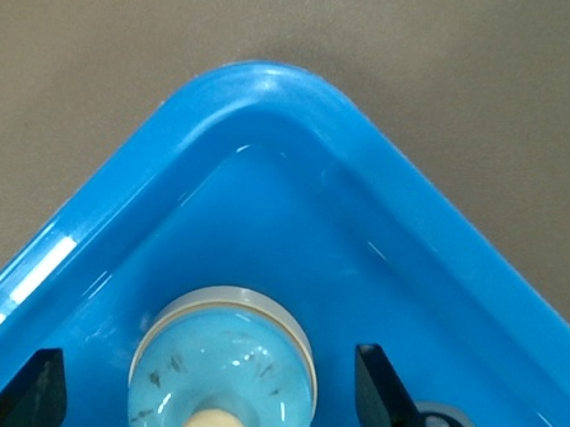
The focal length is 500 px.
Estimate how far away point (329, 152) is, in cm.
14.5
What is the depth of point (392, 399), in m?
0.116
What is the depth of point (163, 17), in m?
0.173
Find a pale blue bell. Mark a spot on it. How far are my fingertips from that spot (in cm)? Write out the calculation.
Where the fingertips would meet: at (209, 355), depth ≈ 16.4 cm
Pale blue bell: at (223, 383), depth ≈ 14.2 cm
Forward = object depth - fingertip depth = 14.2 - 16.4 = -2.2 cm
Right of the fingertips ≈ 0.5 cm
Down from the fingertips ≈ 0.0 cm
Total distance = sqrt(forward^2 + right^2 + down^2) = sqrt((-2.2)^2 + 0.5^2 + 0.0^2) = 2.3 cm
